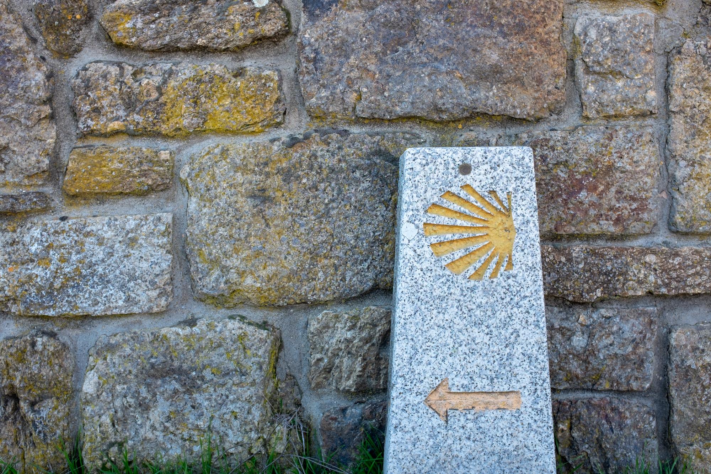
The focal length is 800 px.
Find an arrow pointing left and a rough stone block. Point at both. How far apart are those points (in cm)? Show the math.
Arrow pointing left: pixel (470, 400), depth ≈ 153.1 cm
Rough stone block: pixel (293, 218), depth ≈ 172.9 cm
Gap in the image plane ≈ 50.0 cm
Depth gap = 172.9 − 153.1 = 19.8 cm
Total distance = √(gap in the image plane² + depth gap²) = √(50.0² + 19.8²) = 53.8 cm
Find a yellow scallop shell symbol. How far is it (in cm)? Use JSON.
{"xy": [482, 231], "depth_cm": 157.3}
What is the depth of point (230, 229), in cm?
172.8
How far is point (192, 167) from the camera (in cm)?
174.7
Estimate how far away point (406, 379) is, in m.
1.531
